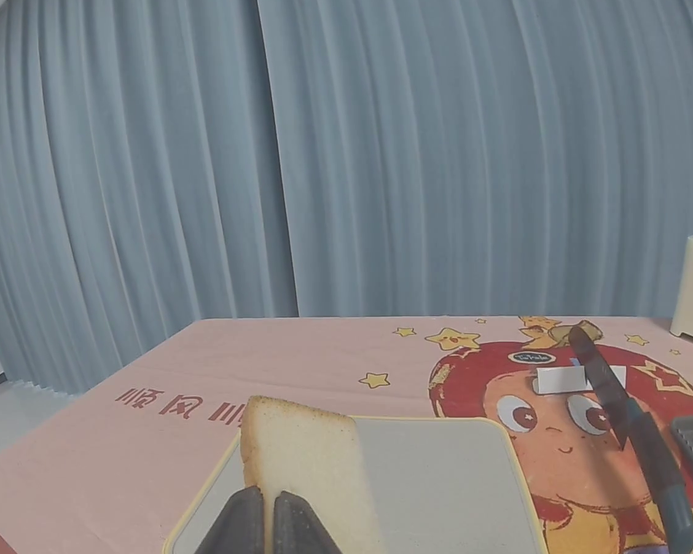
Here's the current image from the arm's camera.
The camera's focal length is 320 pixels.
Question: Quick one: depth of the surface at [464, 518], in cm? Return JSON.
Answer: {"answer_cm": 18.2}

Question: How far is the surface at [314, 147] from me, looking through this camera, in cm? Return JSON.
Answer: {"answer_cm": 103.4}

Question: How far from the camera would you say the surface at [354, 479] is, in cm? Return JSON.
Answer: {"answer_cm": 9.9}

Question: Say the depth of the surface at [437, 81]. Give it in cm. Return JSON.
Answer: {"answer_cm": 92.1}

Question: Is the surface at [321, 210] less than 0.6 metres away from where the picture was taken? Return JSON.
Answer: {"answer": false}

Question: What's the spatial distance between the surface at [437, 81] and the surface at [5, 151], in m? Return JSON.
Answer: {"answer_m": 2.321}

